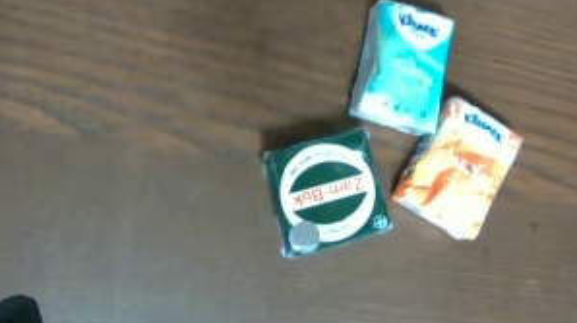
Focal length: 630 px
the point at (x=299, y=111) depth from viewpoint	15.4 in.
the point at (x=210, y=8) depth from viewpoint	15.4 in.
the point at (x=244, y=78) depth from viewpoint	15.3 in.
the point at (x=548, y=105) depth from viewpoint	16.3 in.
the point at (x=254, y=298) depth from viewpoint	14.8 in.
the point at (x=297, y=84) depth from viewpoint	15.5 in.
